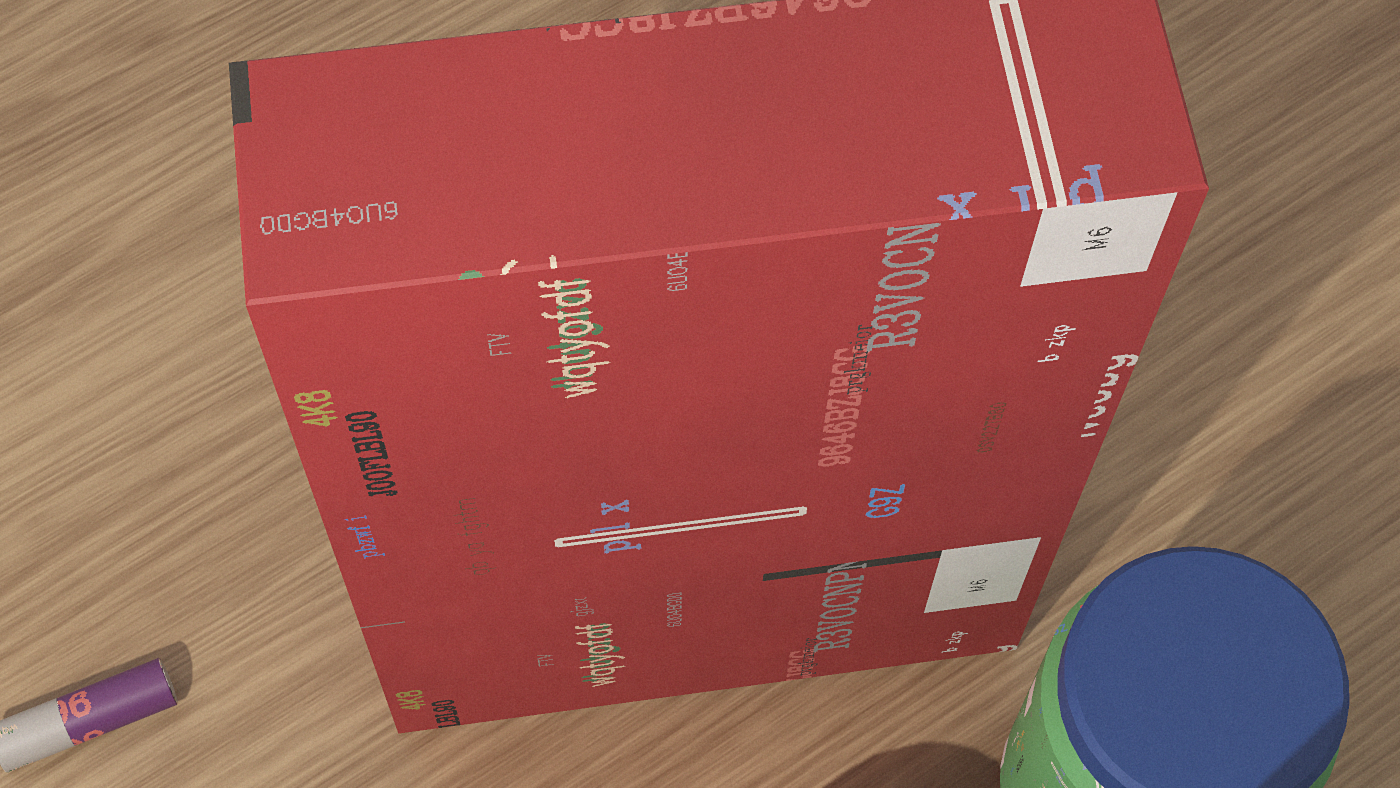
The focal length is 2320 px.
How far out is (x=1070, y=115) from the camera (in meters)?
0.436

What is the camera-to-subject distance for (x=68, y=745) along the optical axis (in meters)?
0.645

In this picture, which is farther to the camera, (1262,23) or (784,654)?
(1262,23)

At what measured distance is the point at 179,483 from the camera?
27.07 inches

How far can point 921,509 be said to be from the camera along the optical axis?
0.557 m

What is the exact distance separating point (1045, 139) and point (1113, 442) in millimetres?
277

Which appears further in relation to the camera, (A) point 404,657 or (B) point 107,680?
(B) point 107,680

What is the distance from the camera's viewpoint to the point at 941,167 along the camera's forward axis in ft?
1.414

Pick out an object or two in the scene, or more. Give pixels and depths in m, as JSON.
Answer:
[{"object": "box", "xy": [707, 330], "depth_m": 0.454}]

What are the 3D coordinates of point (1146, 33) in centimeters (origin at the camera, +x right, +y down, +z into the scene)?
(8.5, -6.9, 44.4)

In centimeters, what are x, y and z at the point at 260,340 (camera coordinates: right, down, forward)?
(-8.1, -1.0, 43.0)

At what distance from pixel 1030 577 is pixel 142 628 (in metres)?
0.254

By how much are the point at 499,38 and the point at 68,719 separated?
0.289 m

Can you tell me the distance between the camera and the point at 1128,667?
0.557 meters

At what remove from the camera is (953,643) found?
0.655 m

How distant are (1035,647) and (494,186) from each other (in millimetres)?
298

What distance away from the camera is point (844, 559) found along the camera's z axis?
0.580 m

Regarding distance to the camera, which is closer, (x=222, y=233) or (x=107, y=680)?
(x=107, y=680)
